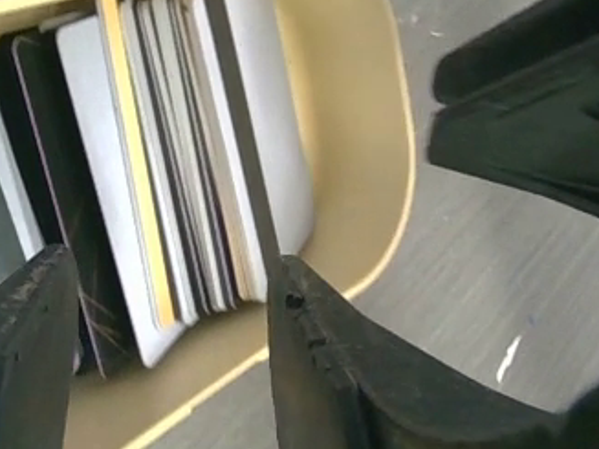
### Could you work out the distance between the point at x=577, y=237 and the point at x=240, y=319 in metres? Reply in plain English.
Straight-line distance, the point at x=577, y=237 to the point at x=240, y=319: 0.298 m.

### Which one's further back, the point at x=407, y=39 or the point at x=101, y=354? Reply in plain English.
Of the pair the point at x=407, y=39 and the point at x=101, y=354, the one farther out is the point at x=407, y=39.

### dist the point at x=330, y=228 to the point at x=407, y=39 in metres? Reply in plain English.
Measured in 3D, the distance from the point at x=330, y=228 to the point at x=407, y=39 is 0.102 m.

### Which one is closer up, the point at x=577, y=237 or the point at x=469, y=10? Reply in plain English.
For the point at x=577, y=237 versus the point at x=469, y=10, closer to the camera is the point at x=469, y=10.

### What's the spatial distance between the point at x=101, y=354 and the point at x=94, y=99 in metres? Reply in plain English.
distance from the point at x=101, y=354 to the point at x=94, y=99 is roughly 0.062 m

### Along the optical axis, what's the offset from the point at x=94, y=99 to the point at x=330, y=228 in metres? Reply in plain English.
The extra depth of the point at x=330, y=228 over the point at x=94, y=99 is 0.079 m.

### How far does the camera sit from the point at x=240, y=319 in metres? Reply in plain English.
The estimated depth of the point at x=240, y=319 from the camera is 0.215 m.

